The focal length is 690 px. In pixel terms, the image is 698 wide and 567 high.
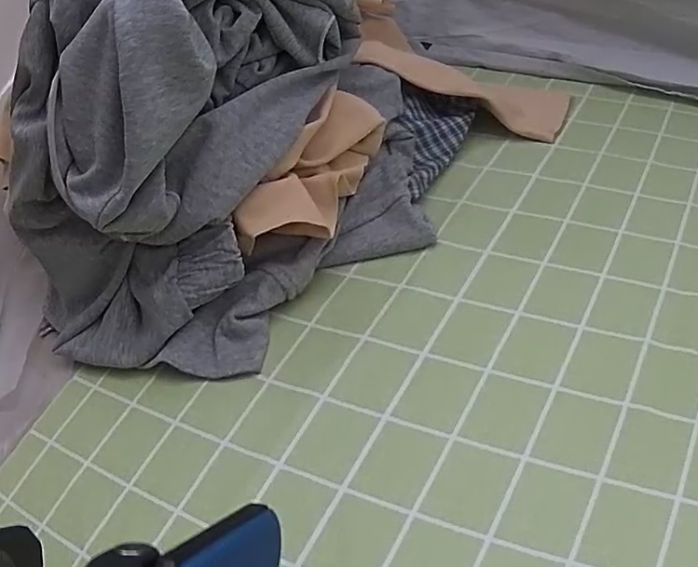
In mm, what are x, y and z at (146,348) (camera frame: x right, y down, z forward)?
(-128, 38, 421)

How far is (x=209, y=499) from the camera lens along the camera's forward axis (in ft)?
1.123

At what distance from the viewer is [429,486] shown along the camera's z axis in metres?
0.321

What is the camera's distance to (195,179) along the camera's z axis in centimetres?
40.2

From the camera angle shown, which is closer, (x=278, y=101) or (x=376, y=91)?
(x=278, y=101)

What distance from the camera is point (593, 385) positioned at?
0.343 metres

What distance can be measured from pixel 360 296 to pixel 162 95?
0.172m

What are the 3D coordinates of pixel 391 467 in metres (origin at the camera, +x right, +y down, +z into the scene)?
(0.020, 0.090, 0.333)

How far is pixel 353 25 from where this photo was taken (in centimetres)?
47.1

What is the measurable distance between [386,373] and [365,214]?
0.414ft

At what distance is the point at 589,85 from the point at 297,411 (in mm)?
412

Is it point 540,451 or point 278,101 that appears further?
point 278,101

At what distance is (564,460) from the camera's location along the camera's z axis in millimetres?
313

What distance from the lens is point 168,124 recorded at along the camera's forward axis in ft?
1.204

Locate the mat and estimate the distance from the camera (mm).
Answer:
(679, 344), 349 mm

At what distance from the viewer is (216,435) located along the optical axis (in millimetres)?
374

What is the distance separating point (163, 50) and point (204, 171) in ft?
0.265
